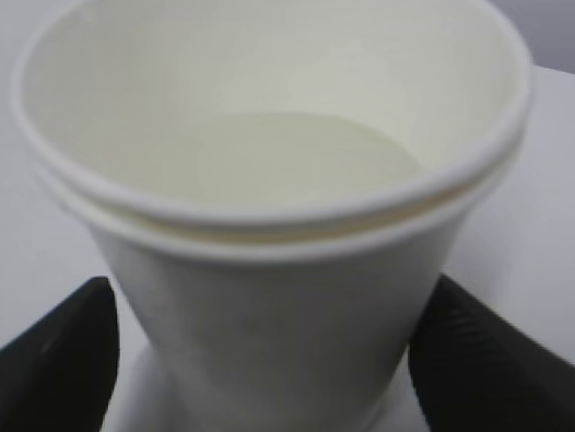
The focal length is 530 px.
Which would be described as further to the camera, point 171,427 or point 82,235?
point 82,235

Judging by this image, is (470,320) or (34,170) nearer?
(470,320)

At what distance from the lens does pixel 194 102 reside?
0.374 ft

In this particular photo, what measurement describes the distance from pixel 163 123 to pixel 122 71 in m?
0.015

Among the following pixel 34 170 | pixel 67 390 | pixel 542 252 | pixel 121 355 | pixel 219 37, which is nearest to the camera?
pixel 67 390

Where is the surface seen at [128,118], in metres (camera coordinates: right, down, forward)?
(-0.031, -0.019, 0.102)

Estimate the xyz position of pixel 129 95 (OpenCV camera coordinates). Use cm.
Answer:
(-3.0, -2.3, 10.1)

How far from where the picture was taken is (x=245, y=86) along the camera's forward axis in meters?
0.118

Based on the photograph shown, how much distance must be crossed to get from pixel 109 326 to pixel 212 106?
0.052 m

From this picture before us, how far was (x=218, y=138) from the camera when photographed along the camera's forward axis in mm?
117

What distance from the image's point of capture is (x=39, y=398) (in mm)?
79

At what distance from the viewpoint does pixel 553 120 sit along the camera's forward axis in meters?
0.206

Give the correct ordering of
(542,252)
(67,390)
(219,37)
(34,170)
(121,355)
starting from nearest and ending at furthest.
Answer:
(67,390) < (219,37) < (121,355) < (542,252) < (34,170)

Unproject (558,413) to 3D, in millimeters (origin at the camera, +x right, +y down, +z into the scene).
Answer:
(34, 25, 71)

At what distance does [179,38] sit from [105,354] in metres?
0.065

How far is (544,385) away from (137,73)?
0.278 ft

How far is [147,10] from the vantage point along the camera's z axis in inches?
3.87

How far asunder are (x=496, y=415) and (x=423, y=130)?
0.170ft

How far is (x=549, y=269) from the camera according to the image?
0.509 ft

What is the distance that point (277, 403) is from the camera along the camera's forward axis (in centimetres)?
9.5

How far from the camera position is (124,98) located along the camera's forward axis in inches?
3.91

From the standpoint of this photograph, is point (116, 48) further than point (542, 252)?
No

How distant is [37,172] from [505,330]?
16.8 cm
